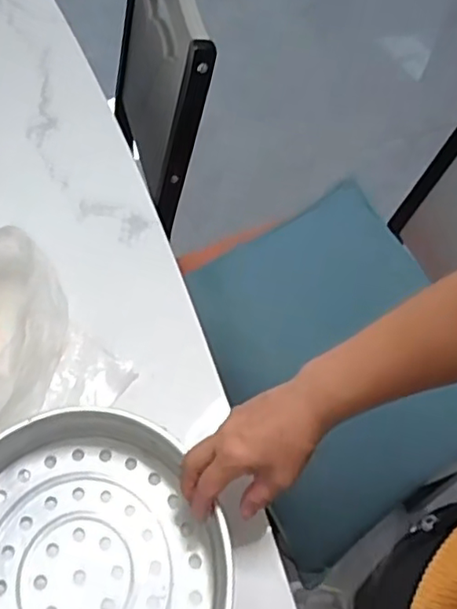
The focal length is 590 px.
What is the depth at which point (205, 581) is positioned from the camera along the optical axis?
0.582 meters

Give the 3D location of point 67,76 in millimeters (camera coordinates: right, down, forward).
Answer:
(-267, -379, 910)

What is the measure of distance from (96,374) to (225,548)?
0.750ft

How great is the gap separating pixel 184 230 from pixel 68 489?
70.97 inches

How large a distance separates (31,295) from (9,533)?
245 millimetres

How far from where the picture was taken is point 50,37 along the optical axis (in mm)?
951

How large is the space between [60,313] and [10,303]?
68 mm

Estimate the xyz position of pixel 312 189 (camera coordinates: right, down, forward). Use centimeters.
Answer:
(30.6, -42.6, 212.9)

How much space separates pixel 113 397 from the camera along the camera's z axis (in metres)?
0.655

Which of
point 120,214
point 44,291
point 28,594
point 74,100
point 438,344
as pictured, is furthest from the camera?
point 74,100

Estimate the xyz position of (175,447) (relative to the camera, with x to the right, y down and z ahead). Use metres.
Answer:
(-0.052, 0.129, 0.582)

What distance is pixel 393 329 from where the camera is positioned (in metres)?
0.461

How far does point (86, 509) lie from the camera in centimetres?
59.7

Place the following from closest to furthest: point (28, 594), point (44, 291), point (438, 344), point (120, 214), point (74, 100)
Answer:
point (438, 344)
point (28, 594)
point (44, 291)
point (120, 214)
point (74, 100)

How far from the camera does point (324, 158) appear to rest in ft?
6.718

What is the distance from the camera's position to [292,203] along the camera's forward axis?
7.153 ft

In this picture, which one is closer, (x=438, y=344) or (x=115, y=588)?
(x=438, y=344)

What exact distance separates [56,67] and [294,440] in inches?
29.27

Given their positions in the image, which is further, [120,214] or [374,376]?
[120,214]

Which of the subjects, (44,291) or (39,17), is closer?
(44,291)

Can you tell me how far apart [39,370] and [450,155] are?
0.685m

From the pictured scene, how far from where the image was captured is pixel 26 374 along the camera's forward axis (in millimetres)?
642

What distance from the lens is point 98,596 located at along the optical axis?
567 millimetres
